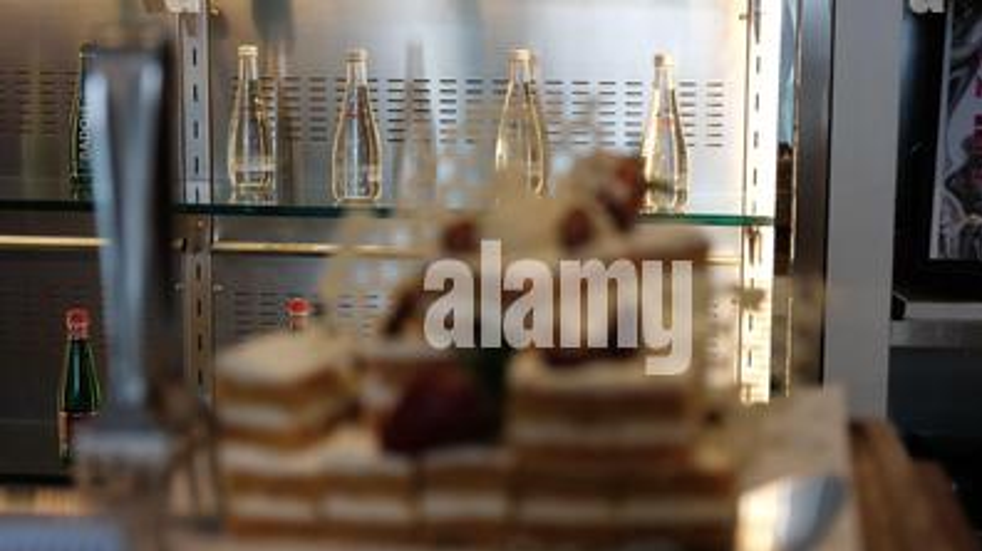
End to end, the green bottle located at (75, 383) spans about 0.21 m.
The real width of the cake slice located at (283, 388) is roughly 0.07 m.
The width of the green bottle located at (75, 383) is 0.05 m.
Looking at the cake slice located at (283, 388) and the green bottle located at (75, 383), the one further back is the green bottle.
